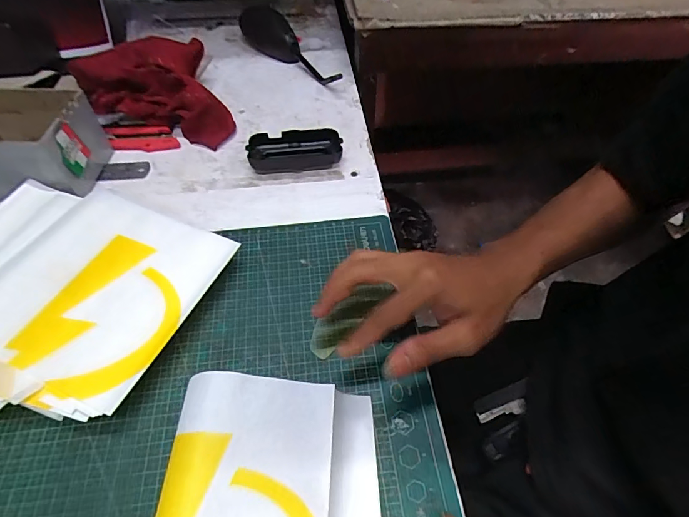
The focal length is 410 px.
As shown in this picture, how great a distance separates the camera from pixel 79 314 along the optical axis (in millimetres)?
348

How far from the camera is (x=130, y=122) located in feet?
1.803

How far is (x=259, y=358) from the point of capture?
0.353m

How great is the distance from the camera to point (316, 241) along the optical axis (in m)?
0.435

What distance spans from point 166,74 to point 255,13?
1.068ft

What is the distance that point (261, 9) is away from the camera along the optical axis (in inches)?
29.98

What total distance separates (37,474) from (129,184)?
32.3 cm

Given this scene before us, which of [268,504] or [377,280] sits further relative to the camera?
[377,280]

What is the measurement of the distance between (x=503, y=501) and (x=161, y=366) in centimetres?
33.8

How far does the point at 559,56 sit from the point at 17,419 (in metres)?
0.828

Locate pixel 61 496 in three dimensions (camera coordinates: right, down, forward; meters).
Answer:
(-0.202, 0.169, 0.293)

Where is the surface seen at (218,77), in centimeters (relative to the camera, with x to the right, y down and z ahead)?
(-20.7, -29.7, 67.6)

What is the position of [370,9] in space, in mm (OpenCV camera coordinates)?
(37, -350, 580)

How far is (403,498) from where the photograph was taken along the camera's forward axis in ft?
0.957

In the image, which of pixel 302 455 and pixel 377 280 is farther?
pixel 377 280

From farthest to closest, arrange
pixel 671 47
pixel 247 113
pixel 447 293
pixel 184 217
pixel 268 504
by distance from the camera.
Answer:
pixel 671 47 > pixel 247 113 > pixel 184 217 > pixel 447 293 > pixel 268 504

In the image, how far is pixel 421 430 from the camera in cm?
31.8

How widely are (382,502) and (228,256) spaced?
0.788 feet

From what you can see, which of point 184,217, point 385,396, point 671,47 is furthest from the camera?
point 671,47

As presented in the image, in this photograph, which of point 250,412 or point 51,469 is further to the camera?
point 51,469

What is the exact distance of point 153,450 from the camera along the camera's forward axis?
0.311 meters

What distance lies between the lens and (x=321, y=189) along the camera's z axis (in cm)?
49.0

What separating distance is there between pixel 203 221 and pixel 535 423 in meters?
0.407
